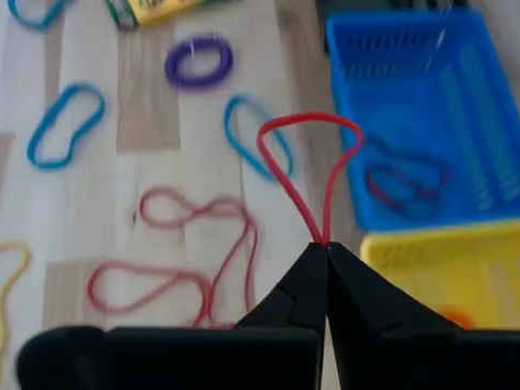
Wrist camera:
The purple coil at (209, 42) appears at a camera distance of 29 cm.
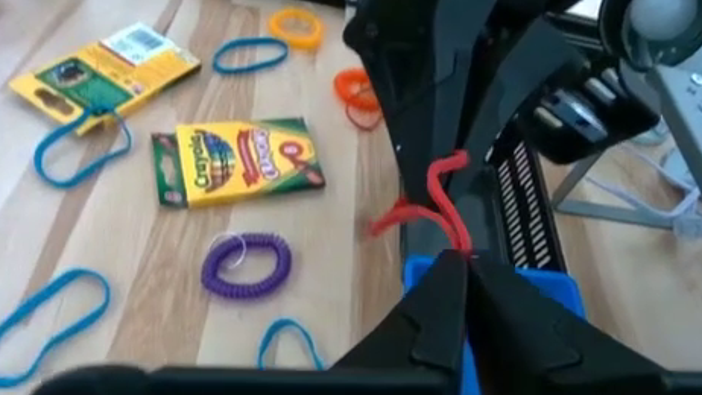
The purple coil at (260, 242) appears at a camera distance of 33 cm.
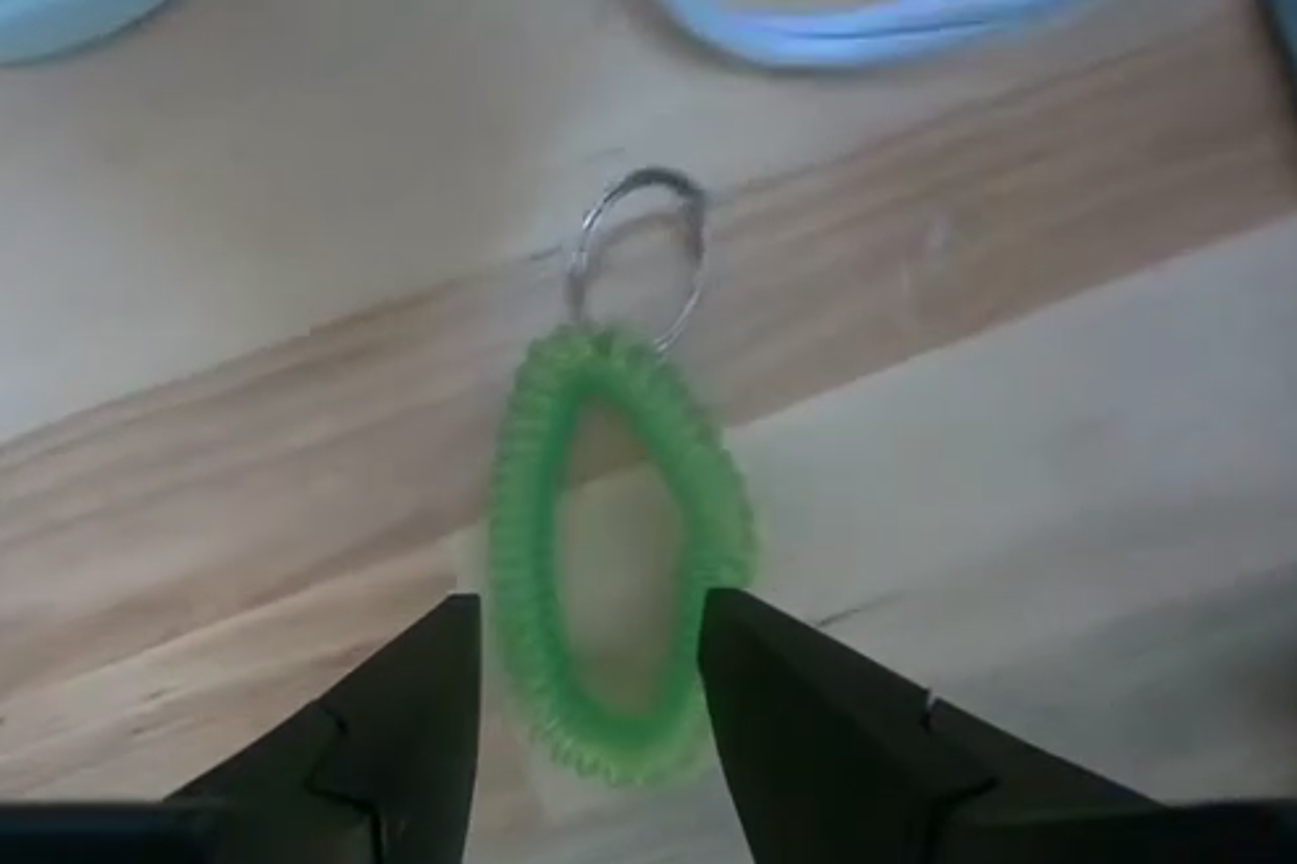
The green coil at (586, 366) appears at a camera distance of 12 cm.
